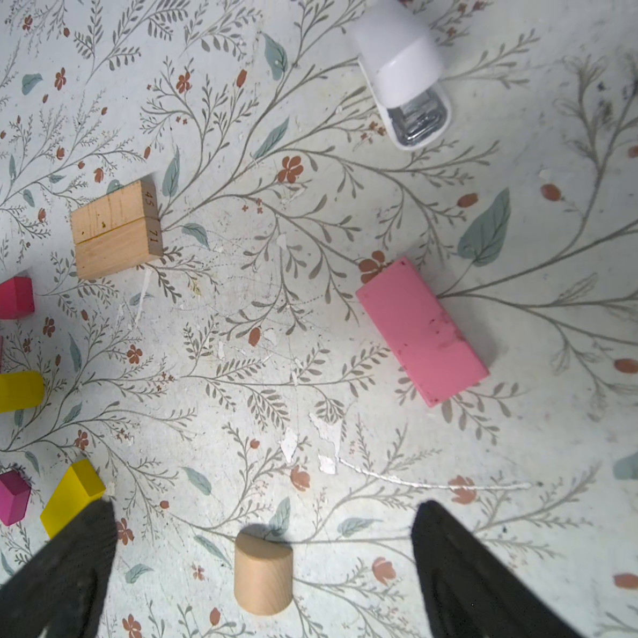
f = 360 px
> Estimate the real-world distance between the bright pink bar at (x=420, y=331) and the tan cylinder at (x=263, y=572). Reply in plain English.
Looks like 14.7 cm.
> i wonder if the bright pink bar is wider than 5 cm
Write 1 for yes and 0 for no.
0
> How far off is the white stapler from whoever took this picture? Reply in plain English.
About 14.0 cm.
> Find the real distance, not the image one, between the white stapler at (x=403, y=78) and the tan block at (x=118, y=235). Reply in plain English.
They're about 19.7 cm apart.
